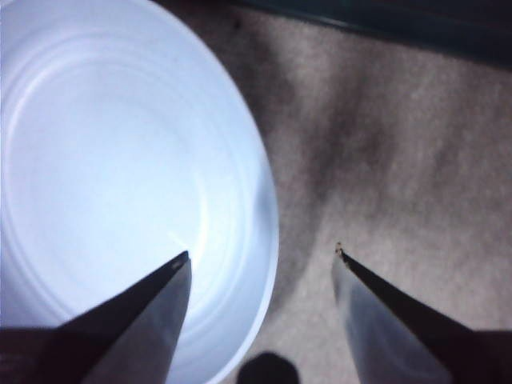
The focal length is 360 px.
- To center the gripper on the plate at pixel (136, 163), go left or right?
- Left
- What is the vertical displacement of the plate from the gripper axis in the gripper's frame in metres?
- Up 0.021 m
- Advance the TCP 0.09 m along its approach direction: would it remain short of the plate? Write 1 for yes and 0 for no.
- 0
